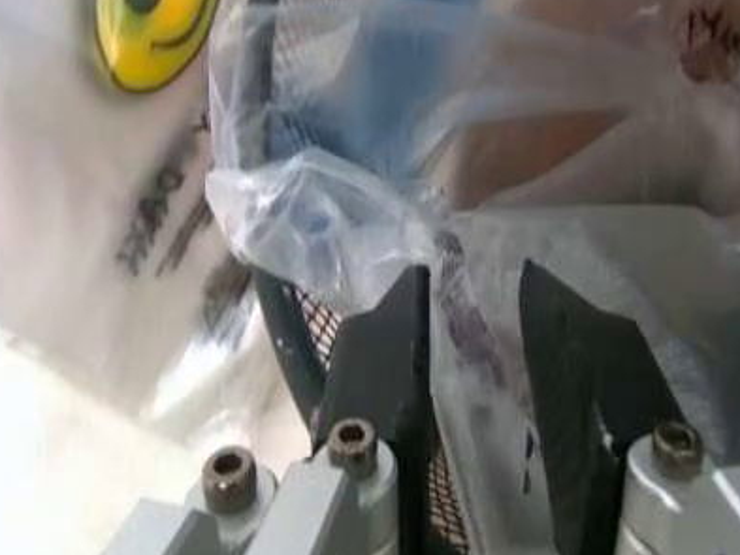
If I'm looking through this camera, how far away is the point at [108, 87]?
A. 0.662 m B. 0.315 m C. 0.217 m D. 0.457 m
B.

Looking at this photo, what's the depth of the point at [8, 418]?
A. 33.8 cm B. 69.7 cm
A.

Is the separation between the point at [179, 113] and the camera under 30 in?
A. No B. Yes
B.

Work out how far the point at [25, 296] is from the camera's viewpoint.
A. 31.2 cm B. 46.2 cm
A.

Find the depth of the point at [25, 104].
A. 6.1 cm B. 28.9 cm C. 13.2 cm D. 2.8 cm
B.

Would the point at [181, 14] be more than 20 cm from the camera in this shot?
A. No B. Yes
B.

